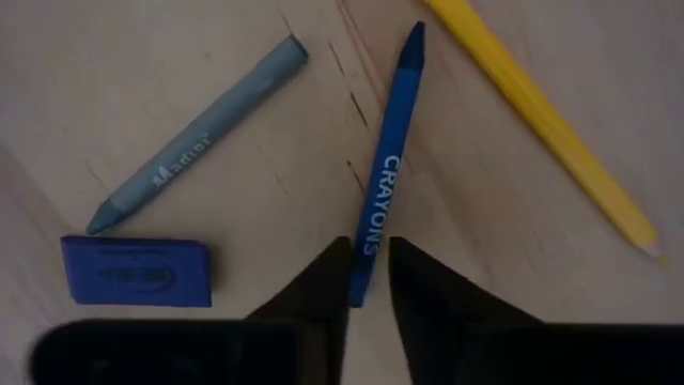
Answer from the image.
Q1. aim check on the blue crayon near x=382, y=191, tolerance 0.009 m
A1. no

